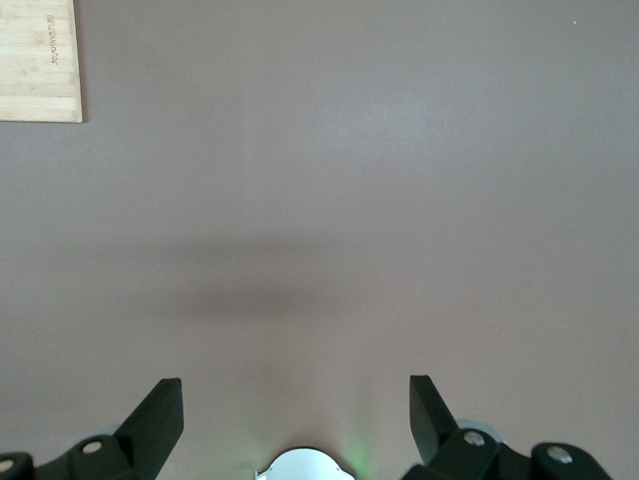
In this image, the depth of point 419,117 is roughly 24.0in.
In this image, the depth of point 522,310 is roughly 26.1in.
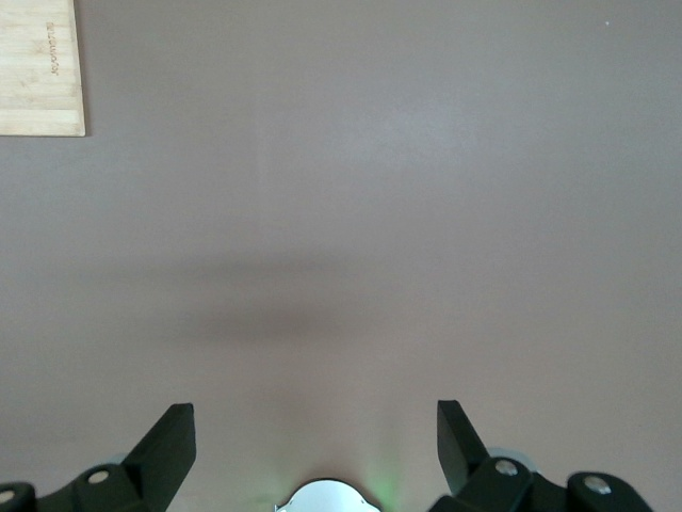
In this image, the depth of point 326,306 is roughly 26.2in.
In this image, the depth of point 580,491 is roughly 3.7in.
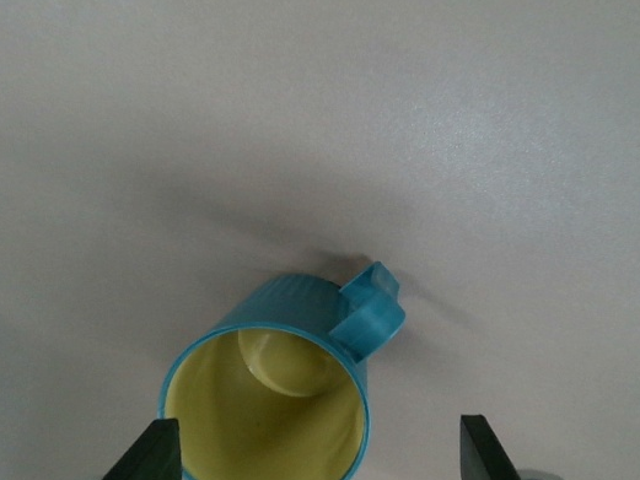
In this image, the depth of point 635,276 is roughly 9.5in.
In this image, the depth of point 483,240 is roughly 9.8in.
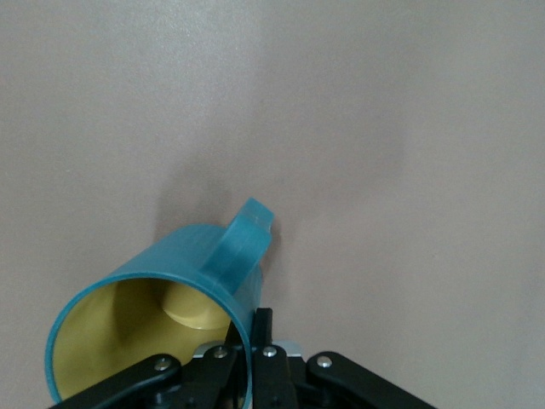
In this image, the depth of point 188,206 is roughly 8.4in.
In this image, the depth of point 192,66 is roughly 7.9in.
